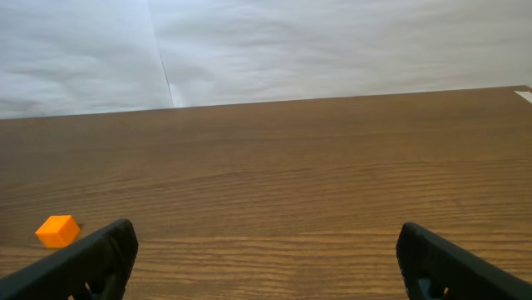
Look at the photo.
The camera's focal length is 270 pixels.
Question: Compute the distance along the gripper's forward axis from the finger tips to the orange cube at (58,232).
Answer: About 151 millimetres.

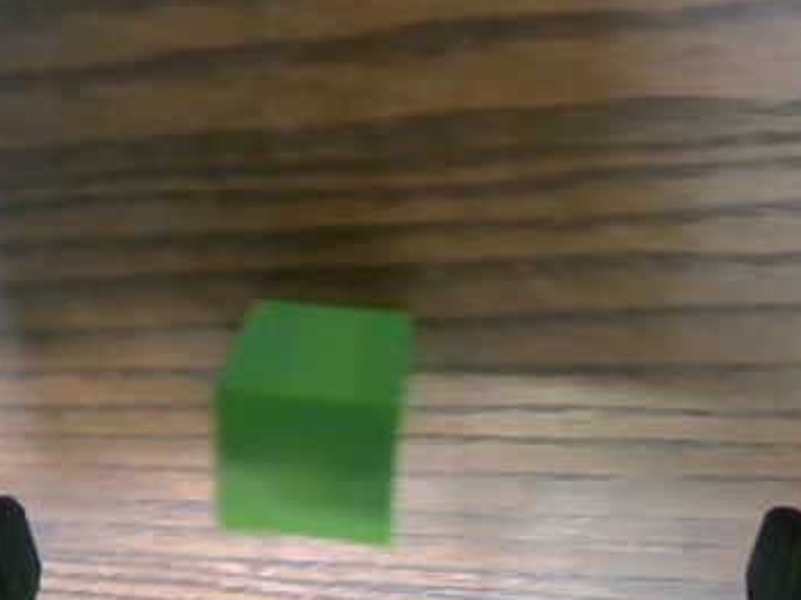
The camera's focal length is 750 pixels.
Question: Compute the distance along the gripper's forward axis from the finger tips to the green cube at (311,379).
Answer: About 12 millimetres.

